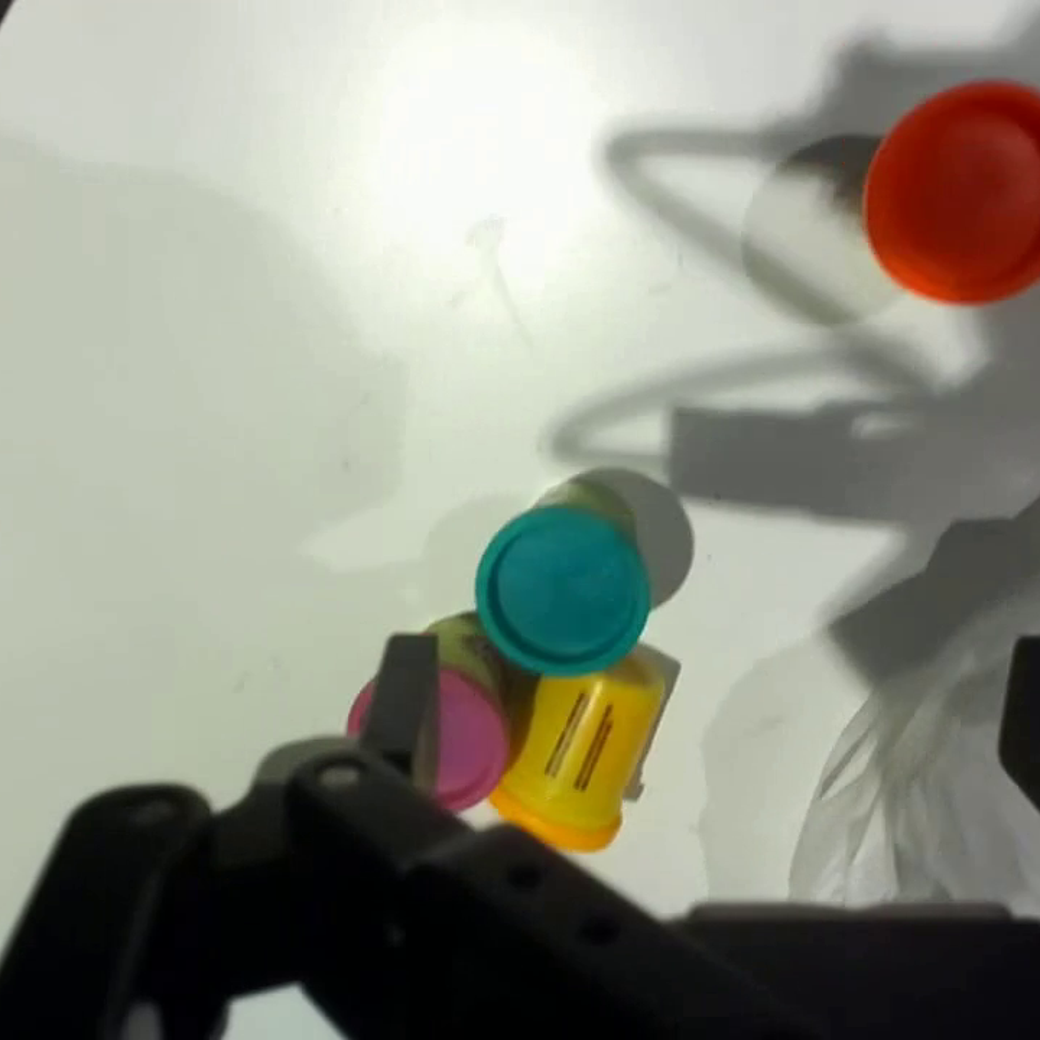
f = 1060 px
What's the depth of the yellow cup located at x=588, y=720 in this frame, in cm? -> 33.3
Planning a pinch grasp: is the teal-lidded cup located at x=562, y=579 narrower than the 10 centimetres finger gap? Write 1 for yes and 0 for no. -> 1
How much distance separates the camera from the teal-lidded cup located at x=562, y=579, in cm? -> 30.9
